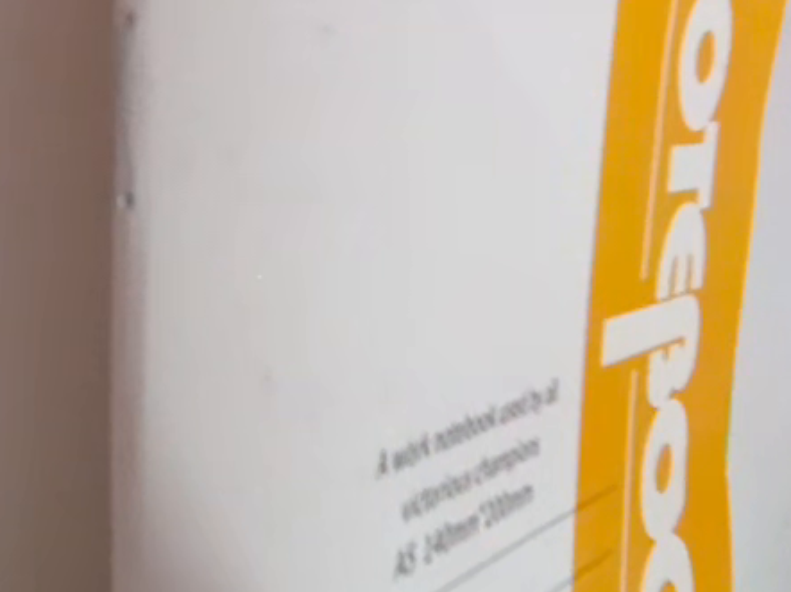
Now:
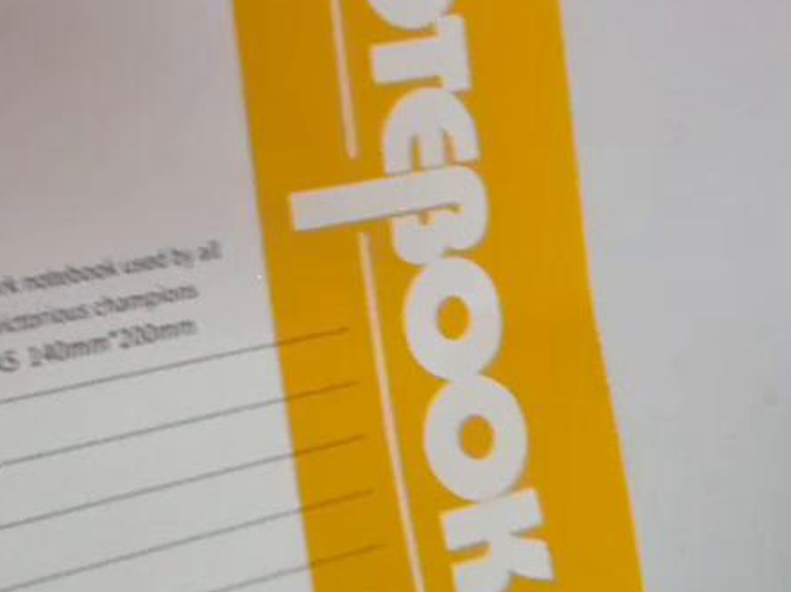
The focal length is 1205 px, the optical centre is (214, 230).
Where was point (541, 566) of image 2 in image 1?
out of view
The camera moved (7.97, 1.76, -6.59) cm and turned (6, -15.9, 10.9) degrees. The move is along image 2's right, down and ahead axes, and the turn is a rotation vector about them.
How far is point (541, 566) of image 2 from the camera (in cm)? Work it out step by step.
Match in image 1: out of view, so can't triangulate
Estimated depth ~ 22.3 cm
